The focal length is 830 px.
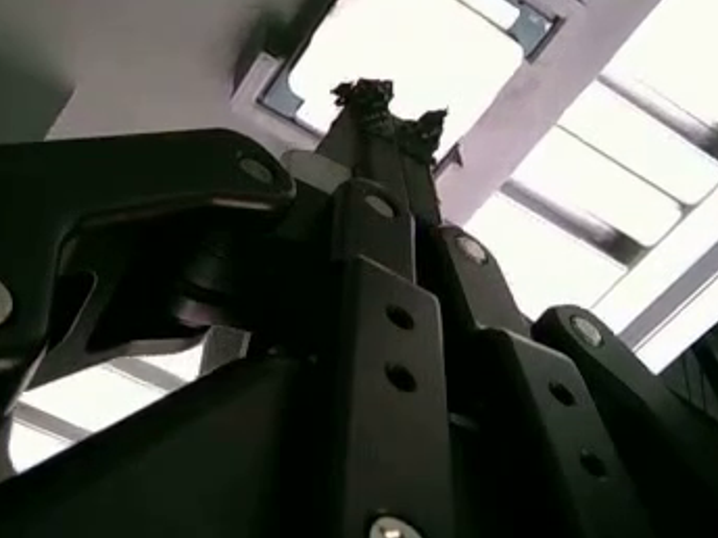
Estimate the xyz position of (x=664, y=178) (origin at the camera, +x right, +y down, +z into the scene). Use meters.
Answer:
(0.084, -0.025, 0.233)

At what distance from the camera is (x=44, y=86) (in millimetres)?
200

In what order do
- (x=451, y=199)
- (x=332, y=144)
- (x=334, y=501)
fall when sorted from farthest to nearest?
1. (x=451, y=199)
2. (x=332, y=144)
3. (x=334, y=501)

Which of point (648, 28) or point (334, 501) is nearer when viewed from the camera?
point (334, 501)

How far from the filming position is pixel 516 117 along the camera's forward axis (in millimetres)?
212

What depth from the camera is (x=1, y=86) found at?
191mm

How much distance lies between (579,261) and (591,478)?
0.171m

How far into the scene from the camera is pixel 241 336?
113 millimetres

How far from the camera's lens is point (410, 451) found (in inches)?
2.99

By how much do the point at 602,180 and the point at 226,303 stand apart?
152mm

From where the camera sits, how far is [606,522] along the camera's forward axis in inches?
3.14

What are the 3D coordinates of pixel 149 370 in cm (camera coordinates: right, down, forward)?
(-6.9, 3.3, 27.2)

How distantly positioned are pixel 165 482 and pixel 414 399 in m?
0.026

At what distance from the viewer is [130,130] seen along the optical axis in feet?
0.692

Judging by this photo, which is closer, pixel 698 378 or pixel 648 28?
pixel 648 28

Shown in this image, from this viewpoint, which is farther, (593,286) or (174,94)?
(593,286)

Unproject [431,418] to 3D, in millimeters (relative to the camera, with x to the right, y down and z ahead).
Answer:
(7, 14, 82)

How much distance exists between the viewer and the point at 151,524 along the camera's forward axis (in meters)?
0.066

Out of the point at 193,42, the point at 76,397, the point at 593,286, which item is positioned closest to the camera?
the point at 193,42

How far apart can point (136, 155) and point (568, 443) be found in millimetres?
61

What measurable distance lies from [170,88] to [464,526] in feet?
0.502

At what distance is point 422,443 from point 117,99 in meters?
0.156

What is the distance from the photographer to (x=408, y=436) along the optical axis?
77mm
